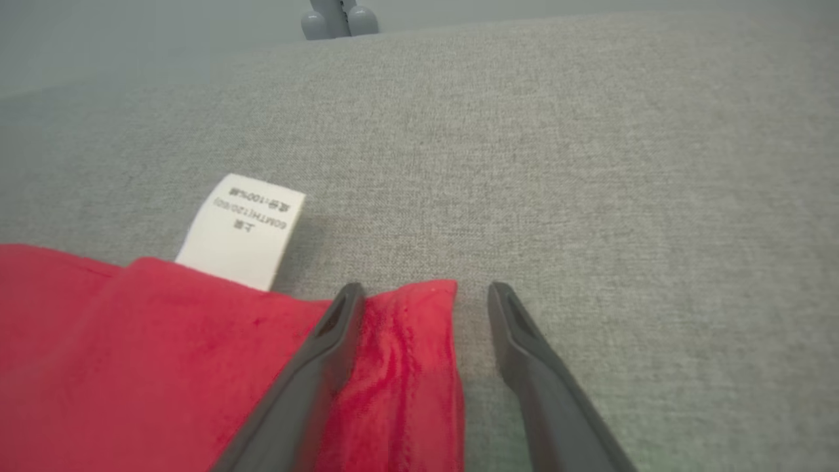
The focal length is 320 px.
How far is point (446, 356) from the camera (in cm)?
8.6
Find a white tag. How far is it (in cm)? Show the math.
Pixel: (246, 218)
Endpoints: (221, 277), (259, 180)
Apparent size = sqrt((259 - 221)^2 + (277 - 180)^2) = 104 px
Real size ≈ 3.2 cm
Depth = focal length * real size / apparent size = 320 * 3.2 / 104 = 9.8 cm
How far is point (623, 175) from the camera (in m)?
0.111
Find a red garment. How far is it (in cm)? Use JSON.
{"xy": [147, 346], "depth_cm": 9.2}
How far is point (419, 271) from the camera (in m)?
0.103
